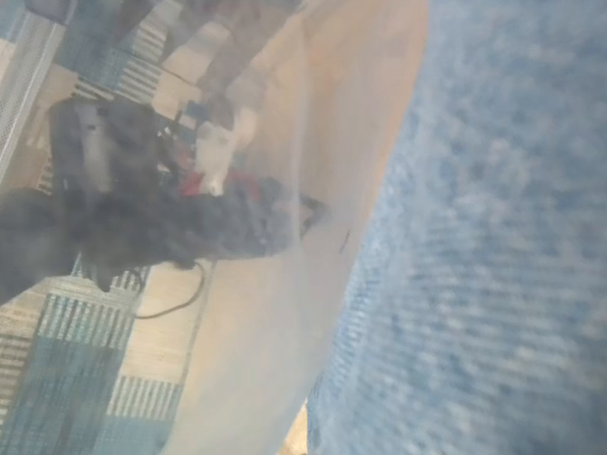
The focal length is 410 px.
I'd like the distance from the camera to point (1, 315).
about 28.2 inches
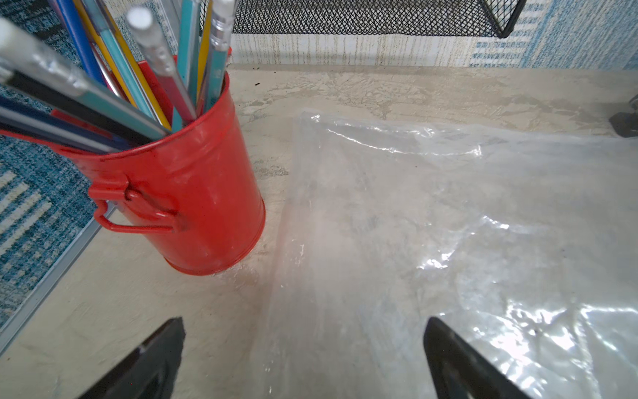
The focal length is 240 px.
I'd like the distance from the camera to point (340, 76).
about 14.5 inches
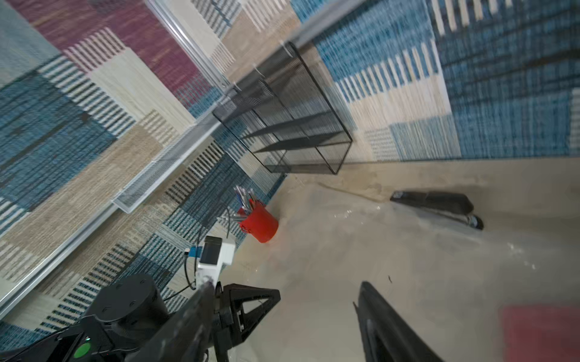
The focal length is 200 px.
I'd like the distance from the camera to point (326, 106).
about 22.0 inches
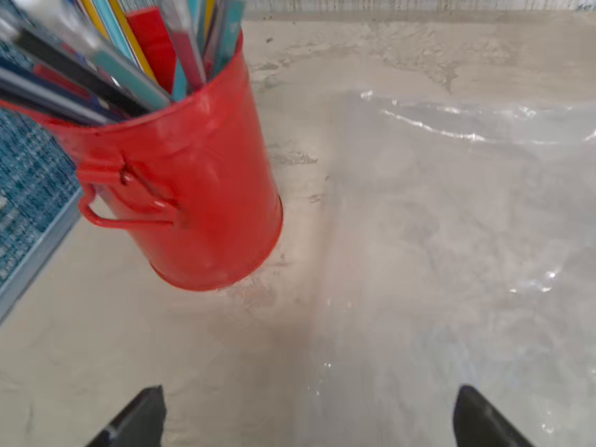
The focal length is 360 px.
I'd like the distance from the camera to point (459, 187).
about 9.2 inches
